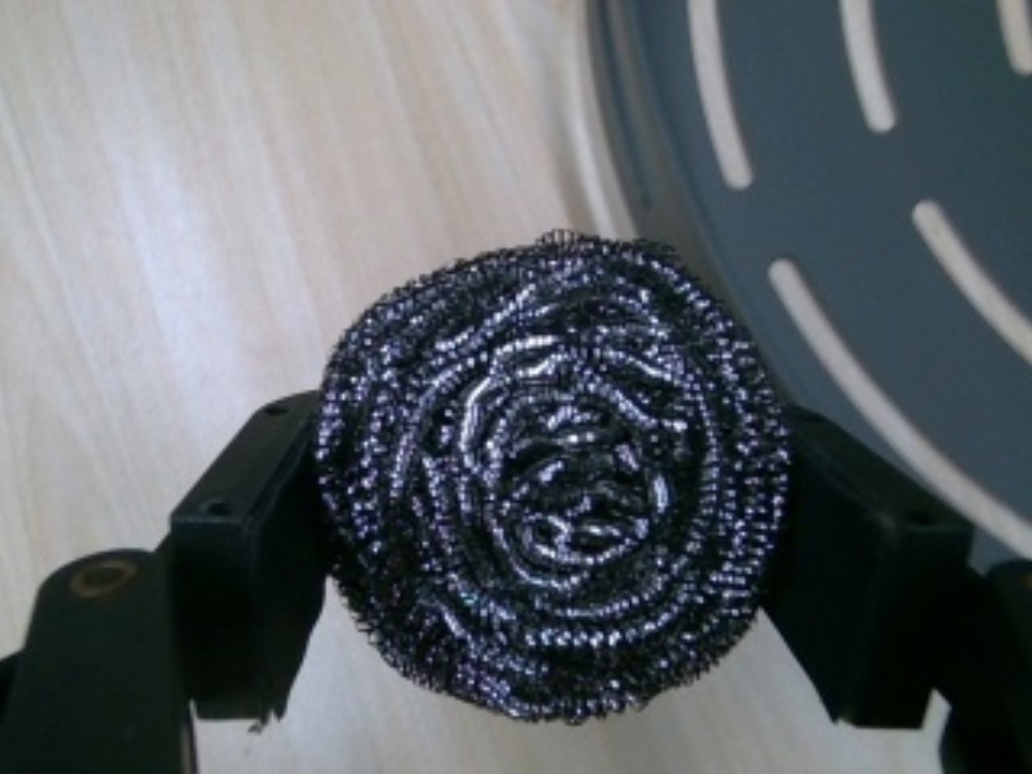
width of the round steel-wool scourer at (553, 436)?
Options: 0.072 m | 0.046 m

0.046 m

Where along the depth axis is the round steel-wool scourer at (553, 436), counting from the camera?
Options: 0.029 m | 0.014 m | 0.063 m

0.063 m

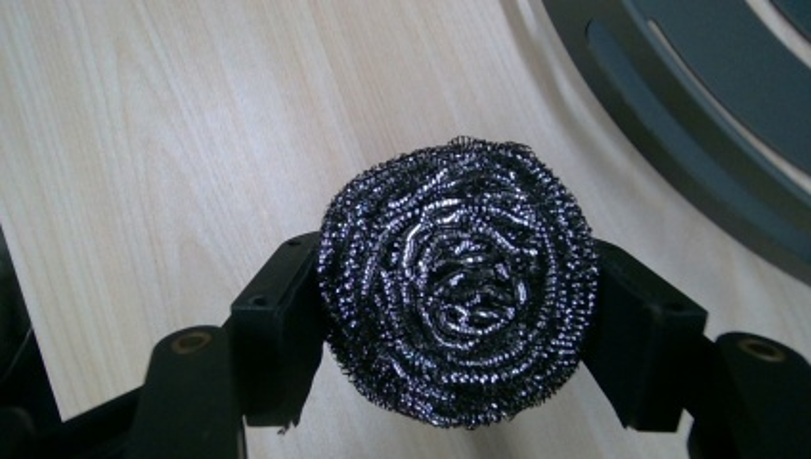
Where along the depth axis is the round steel-wool scourer at (458, 255), counting from the camera?
Options: 0.036 m | 0.063 m

0.063 m

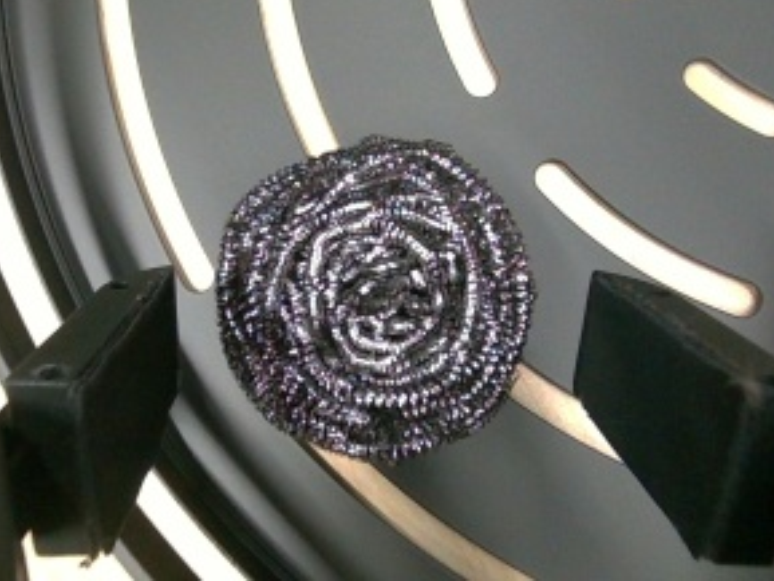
Where along the depth axis is the round steel-wool scourer at (373, 287), counting from the camera?
Options: 0.097 m | 0.278 m | 0.138 m | 0.196 m

0.097 m

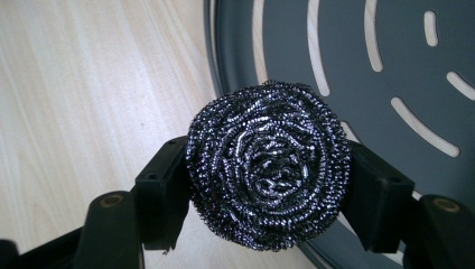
Where along the depth axis is the round steel-wool scourer at (268, 148), counting from the camera?
Options: 0.289 m | 0.135 m | 0.063 m | 0.619 m

0.063 m

